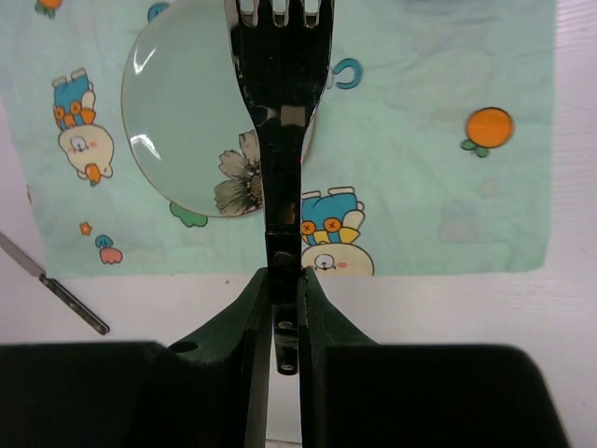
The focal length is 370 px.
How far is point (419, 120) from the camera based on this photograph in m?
0.32

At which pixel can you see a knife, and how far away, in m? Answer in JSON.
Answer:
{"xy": [56, 290], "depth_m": 0.469}

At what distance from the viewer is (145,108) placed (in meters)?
0.37

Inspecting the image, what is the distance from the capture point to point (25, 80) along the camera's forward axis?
15.94 inches

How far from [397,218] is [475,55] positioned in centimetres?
14.7

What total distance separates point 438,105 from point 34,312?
0.56 meters

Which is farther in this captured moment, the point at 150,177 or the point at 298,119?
the point at 150,177

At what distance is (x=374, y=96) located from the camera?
319 mm

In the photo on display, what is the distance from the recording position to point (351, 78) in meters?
0.32

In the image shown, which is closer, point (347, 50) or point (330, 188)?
point (347, 50)

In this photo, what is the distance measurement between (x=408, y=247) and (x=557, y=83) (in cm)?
17.6

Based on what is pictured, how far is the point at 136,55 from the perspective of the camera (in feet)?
1.19

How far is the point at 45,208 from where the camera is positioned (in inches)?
17.51

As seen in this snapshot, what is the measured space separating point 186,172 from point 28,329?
355 millimetres

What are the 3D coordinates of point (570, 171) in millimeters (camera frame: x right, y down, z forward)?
(220, -45, 296)

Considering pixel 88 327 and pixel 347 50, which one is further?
pixel 88 327

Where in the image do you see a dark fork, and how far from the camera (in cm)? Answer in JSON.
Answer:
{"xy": [280, 93], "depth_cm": 9.8}

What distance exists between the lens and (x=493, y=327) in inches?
13.55

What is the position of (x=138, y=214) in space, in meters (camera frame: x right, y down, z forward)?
(-0.181, -0.014, 0.411)
